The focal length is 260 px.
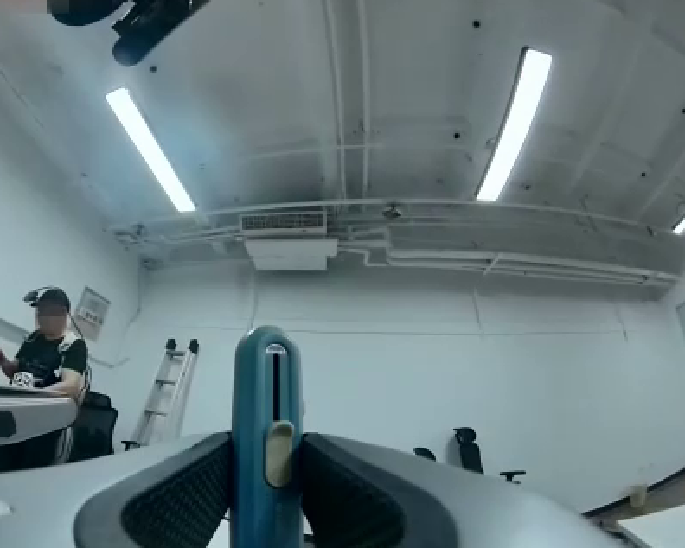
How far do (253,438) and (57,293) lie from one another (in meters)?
1.584

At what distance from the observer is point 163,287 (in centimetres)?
279.5

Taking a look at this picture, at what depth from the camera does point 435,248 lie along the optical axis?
2826mm

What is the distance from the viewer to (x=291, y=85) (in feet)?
5.765

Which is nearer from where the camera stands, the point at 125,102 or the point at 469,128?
the point at 125,102

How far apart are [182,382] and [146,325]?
40.37 inches

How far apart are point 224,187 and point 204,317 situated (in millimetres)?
1448

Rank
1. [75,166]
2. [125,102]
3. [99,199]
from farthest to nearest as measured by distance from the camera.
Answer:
[99,199]
[75,166]
[125,102]

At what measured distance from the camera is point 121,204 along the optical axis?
217.4 centimetres

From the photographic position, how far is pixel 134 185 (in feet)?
6.792

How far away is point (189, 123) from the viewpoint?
1.824 m

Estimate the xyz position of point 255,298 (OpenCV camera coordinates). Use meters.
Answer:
(-0.964, 0.261, 2.782)

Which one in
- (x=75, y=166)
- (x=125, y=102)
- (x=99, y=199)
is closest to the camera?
(x=125, y=102)

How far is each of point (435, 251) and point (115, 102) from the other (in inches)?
106.39

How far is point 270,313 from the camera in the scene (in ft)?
8.838

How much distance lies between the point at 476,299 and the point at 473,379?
0.861 m

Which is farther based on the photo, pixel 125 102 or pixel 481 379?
pixel 481 379

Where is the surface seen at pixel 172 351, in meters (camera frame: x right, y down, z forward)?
(-1.771, 0.809, 2.271)

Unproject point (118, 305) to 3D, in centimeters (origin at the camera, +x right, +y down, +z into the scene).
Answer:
(-259.4, 30.8, 232.0)

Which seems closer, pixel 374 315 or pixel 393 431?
pixel 393 431

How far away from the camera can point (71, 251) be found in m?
1.710

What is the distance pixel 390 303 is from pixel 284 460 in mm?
2774

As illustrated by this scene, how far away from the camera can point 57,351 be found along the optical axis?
0.747 m
